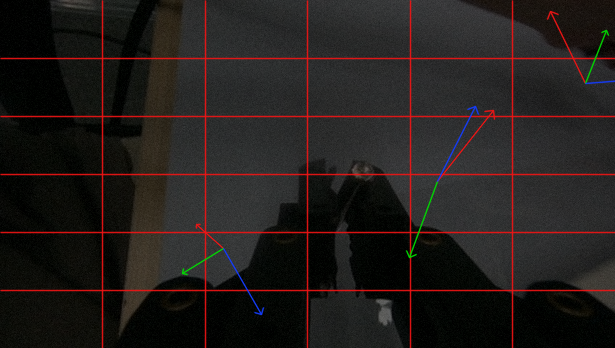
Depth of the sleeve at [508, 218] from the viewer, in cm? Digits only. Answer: 19.5
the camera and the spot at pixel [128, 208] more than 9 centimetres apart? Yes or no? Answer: yes
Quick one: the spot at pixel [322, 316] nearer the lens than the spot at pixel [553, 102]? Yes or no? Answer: yes
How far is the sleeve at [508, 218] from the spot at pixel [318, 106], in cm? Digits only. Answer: 13.8
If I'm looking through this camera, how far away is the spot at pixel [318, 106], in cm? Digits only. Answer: 20.4
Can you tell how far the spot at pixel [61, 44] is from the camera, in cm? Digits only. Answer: 88.7
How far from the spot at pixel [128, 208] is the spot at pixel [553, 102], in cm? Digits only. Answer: 33.9
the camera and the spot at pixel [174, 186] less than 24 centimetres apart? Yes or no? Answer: yes
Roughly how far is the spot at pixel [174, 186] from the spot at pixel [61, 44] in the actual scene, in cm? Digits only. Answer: 103.0
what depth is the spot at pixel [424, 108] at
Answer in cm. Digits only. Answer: 22.4
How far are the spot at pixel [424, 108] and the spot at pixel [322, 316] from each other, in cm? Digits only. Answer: 15.7
